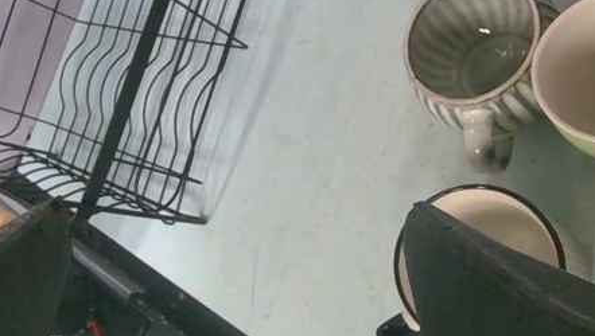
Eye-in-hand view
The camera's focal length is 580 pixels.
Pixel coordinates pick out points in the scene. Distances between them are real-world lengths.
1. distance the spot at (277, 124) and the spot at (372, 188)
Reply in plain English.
Somewhere around 11.4 centimetres.
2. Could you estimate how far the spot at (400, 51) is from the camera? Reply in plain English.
Roughly 47.9 centimetres.
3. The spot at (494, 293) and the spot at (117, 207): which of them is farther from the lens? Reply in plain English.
Probably the spot at (117, 207).
